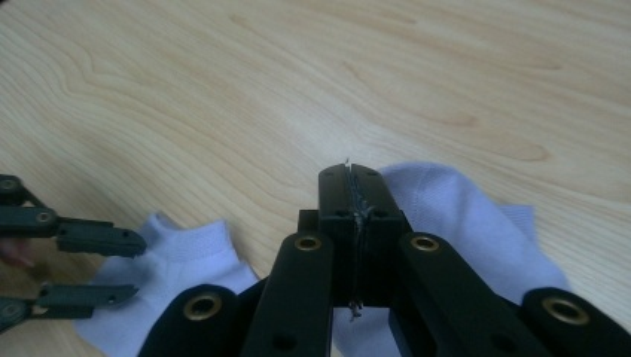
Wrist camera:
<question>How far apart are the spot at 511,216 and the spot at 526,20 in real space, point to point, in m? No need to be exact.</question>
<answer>0.15 meters</answer>
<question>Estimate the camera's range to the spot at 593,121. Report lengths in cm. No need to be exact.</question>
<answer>18 centimeters</answer>
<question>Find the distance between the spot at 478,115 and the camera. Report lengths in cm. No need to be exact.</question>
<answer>20 centimeters</answer>
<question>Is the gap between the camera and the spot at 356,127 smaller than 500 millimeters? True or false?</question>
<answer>true</answer>
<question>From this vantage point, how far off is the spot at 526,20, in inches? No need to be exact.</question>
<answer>9 inches</answer>
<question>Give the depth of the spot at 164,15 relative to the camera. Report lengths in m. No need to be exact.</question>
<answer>0.29 meters</answer>
